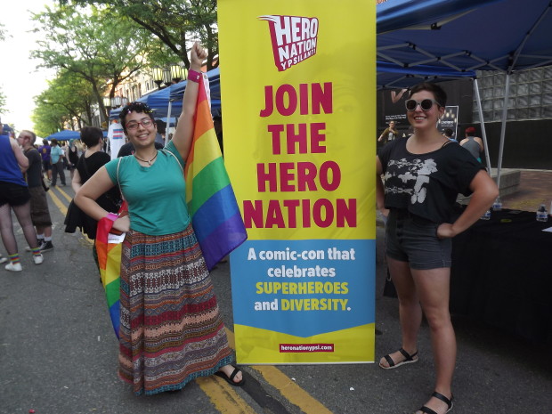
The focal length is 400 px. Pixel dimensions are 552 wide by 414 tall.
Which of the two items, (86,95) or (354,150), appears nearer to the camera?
(354,150)

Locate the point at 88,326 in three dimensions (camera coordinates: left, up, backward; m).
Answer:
(1.73, -1.10, -3.66)

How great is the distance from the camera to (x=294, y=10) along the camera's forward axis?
2.44 metres

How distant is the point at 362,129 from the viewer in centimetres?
249

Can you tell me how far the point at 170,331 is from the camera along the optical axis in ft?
8.01

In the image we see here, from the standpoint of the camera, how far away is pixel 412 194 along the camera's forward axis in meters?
2.24

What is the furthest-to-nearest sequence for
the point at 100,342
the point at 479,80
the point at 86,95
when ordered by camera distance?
the point at 86,95 > the point at 479,80 > the point at 100,342

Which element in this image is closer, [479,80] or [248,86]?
[248,86]

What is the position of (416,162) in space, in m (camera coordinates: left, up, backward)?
(-0.79, 0.25, -2.23)

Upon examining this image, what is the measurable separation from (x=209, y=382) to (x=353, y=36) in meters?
2.45

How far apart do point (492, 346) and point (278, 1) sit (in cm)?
291

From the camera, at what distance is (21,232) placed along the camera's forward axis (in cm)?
776

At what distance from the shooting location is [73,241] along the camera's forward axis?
271 inches

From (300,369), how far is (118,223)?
1.60 m

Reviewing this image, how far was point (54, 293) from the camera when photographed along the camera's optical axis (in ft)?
14.8

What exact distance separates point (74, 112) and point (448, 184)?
150 feet

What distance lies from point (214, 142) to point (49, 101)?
154ft

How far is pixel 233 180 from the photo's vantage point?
264 cm

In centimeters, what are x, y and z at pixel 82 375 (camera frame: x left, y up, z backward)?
(140, -122, -286)

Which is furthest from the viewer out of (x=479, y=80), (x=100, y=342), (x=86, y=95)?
(x=86, y=95)

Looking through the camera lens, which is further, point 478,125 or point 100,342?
point 478,125

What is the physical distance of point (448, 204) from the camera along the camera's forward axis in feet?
7.26

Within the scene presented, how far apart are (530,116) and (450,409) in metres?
11.2
